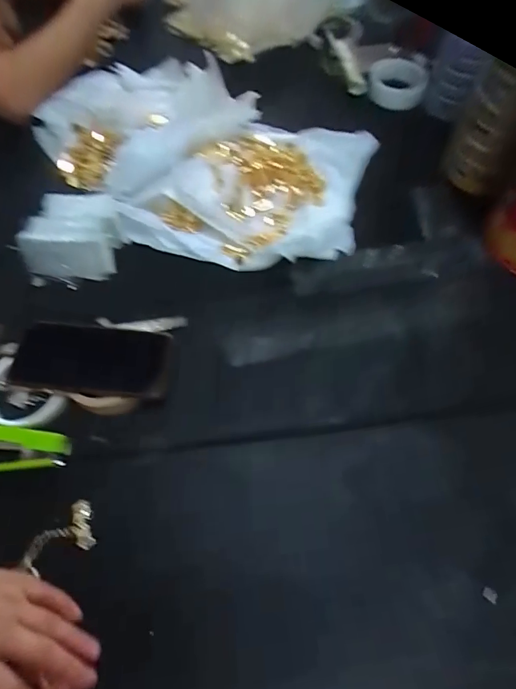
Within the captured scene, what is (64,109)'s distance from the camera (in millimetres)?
649

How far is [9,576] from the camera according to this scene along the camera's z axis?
38.0cm

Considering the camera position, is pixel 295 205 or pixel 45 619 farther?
pixel 295 205

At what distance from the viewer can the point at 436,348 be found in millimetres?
512

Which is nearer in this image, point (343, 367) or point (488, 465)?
point (488, 465)

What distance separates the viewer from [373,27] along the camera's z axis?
678mm

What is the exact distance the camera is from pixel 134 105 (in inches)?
24.79

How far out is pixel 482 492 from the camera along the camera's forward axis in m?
0.45

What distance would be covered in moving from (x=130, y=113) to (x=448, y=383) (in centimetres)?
57.3

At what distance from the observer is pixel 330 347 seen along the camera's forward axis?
0.50m

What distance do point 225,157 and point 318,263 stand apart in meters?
0.20

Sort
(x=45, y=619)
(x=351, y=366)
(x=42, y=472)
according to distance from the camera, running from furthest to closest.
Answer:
(x=351, y=366)
(x=42, y=472)
(x=45, y=619)

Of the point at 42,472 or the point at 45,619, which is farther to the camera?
the point at 42,472

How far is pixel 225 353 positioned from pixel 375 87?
0.52 m

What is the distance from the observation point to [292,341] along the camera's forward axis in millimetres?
500

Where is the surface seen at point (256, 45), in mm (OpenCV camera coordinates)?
(-4, -542, 770)

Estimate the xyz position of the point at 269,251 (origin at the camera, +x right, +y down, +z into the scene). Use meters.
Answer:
(0.014, -0.118, 0.534)

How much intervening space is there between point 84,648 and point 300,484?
240 millimetres

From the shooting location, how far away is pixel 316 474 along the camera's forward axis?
449 mm

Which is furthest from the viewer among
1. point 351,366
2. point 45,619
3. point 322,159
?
point 322,159

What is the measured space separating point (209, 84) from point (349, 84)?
0.23 meters

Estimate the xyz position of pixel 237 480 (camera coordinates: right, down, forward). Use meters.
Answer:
(-0.021, 0.144, 0.449)

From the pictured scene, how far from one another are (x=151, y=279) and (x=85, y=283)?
0.274ft
